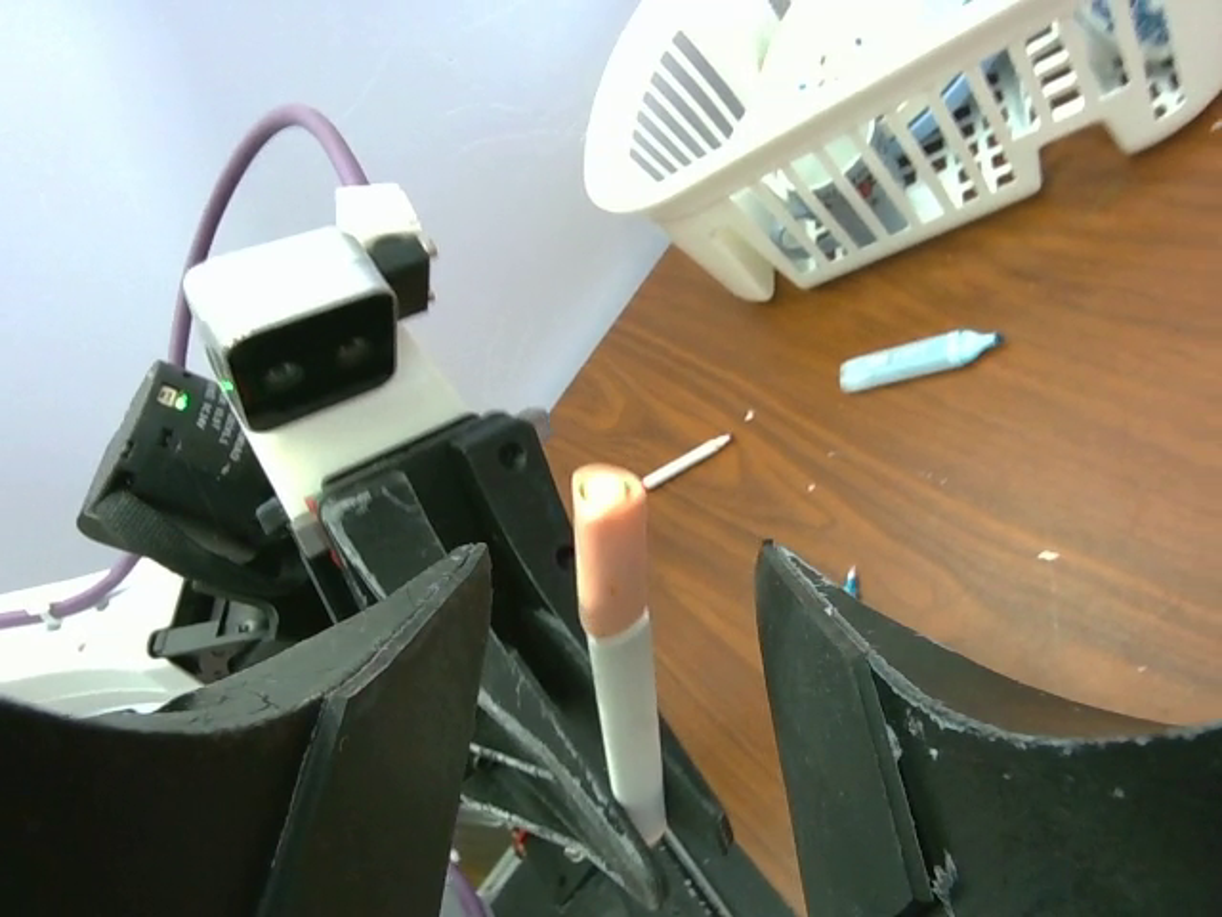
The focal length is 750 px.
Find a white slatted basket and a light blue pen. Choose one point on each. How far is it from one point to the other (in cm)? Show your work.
White slatted basket: pixel (808, 170), depth ≈ 45.9 cm
Light blue pen: pixel (948, 352), depth ≈ 45.5 cm
Offset across the image ≈ 14.0 cm
Depth offset = 45.9 - 45.5 = 0.4 cm
Total distance = √(offset across the image² + depth offset²) = √(14.0² + 0.4²) = 14.0 cm
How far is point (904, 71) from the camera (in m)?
0.382
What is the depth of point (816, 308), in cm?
56.1
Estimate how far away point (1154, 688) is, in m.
0.328
